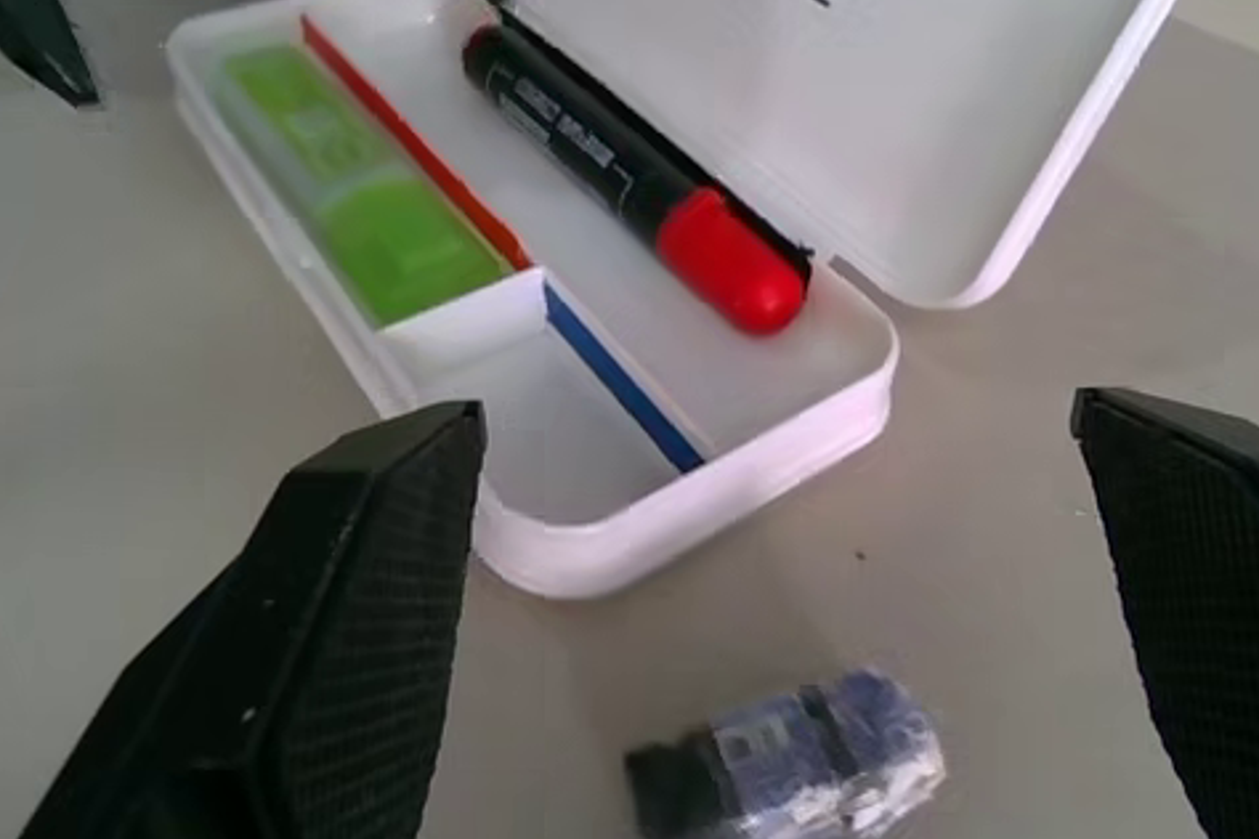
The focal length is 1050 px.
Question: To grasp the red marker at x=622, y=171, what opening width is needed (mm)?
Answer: 17

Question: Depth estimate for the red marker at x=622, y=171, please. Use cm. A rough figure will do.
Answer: 24

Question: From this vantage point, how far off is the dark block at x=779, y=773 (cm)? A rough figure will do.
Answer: 14

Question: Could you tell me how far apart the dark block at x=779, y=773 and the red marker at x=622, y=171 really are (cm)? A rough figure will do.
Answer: 14

